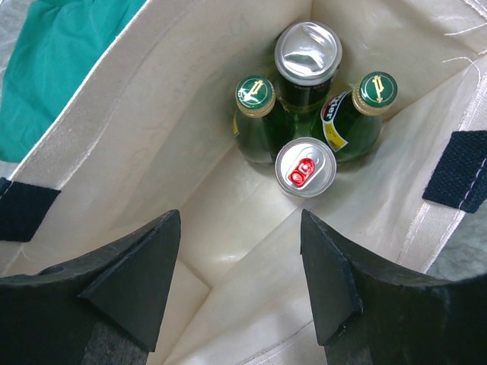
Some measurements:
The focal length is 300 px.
Pushed sideways the long way to the frame's border, which border does the bag at x=139, y=147 hit, right or left? Answer: Right.
Would tapping the bag at x=139, y=147 from the right move it closer to the middle of the image? Answer: No.
If the camera turned away from the Perrier bottle at x=347, y=125 by mistake, from which edge of the view would the Perrier bottle at x=347, y=125 leave, right or left? Answer: Right.
From the camera's view, which way, left or right, would the Perrier bottle at x=347, y=125 need to slide to meet the gripper? Answer: Left.
